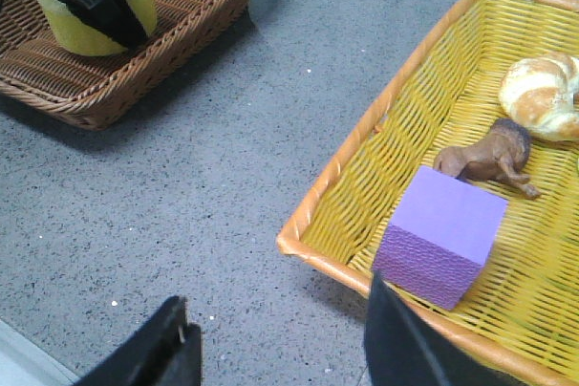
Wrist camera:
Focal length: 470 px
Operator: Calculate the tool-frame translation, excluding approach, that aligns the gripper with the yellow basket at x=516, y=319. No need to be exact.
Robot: Right 161 mm; down 117 mm.
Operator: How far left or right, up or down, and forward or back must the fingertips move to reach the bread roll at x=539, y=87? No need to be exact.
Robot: Right 224 mm; up 17 mm; forward 317 mm.
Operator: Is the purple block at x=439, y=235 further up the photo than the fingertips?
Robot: Yes.
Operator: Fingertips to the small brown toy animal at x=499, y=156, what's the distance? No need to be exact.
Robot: 325 mm.
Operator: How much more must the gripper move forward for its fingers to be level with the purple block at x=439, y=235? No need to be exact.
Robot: 165 mm.
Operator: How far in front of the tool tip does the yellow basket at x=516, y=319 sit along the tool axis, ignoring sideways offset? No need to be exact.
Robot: 173 mm.
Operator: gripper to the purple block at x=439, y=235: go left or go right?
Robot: Right.
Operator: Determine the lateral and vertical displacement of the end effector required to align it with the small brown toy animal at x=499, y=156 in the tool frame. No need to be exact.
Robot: Right 178 mm; down 31 mm.
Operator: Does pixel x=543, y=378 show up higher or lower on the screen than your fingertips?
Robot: Lower.
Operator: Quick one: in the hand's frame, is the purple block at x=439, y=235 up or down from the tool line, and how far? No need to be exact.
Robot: Down 52 mm.
